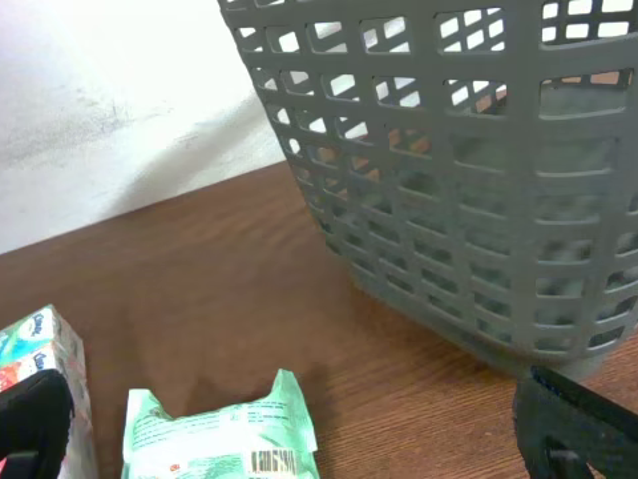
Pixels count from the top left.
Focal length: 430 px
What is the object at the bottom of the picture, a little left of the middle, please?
It is a pale green and white packet with a barcode and printed text on it.
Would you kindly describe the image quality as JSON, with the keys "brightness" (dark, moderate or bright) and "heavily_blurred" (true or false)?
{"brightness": "moderate", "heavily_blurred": false}
How much distance lies between the spot at column 310, row 438 and the mint-green packet located at column 217, row 433, point to point?
5 centimeters
As seen in the photo, which lies farther from the camera: the mint-green packet located at column 217, row 433 or the spot at column 376, row 355?
the spot at column 376, row 355
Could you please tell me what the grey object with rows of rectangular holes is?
It is a grey plastic basket with perforated sides.
